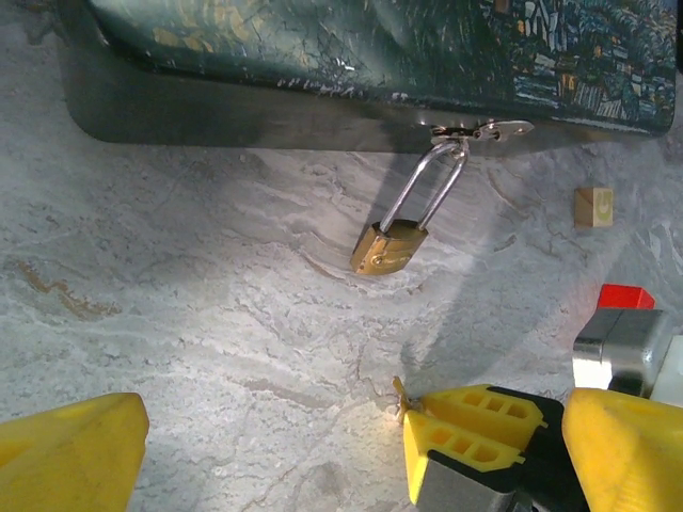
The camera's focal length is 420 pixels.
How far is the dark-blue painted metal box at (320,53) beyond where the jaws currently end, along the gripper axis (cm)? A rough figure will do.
Something like 3 cm.

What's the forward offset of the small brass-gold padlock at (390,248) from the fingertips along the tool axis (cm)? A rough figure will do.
The small brass-gold padlock at (390,248): 10 cm.

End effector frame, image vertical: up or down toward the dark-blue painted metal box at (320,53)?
In the picture, up.

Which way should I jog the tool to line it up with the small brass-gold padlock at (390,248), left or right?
Right, that's it.

